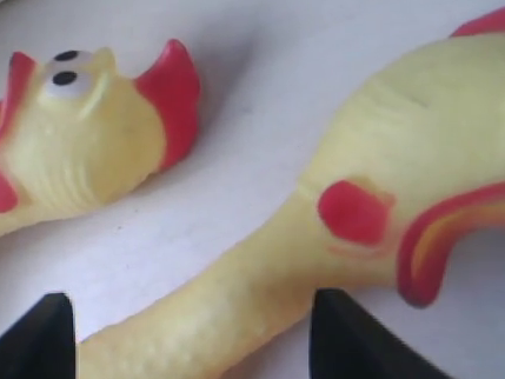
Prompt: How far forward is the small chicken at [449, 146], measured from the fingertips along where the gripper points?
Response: 1.3 cm.

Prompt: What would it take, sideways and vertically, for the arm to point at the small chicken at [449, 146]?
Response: Right 5.4 cm, then up 3.6 cm.

